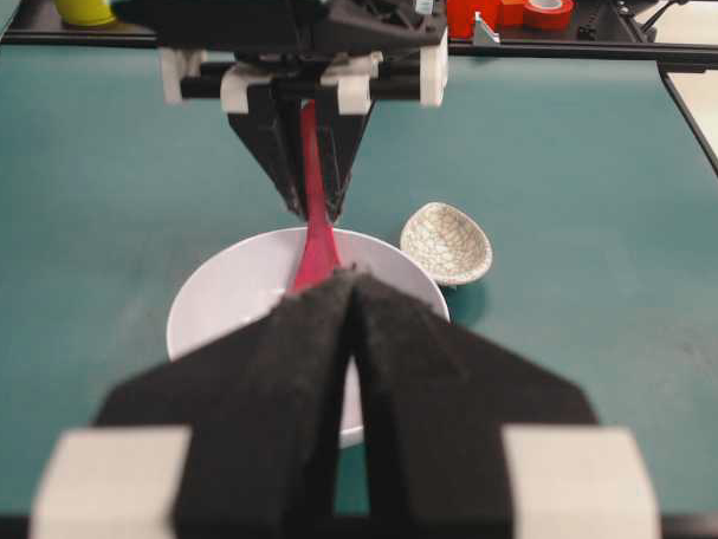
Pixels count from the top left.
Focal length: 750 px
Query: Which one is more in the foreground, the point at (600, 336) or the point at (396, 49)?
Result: point at (396, 49)
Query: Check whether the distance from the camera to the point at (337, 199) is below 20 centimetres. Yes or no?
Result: no
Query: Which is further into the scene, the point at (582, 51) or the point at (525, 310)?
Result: point at (582, 51)
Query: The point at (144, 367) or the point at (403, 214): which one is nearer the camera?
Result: point at (144, 367)
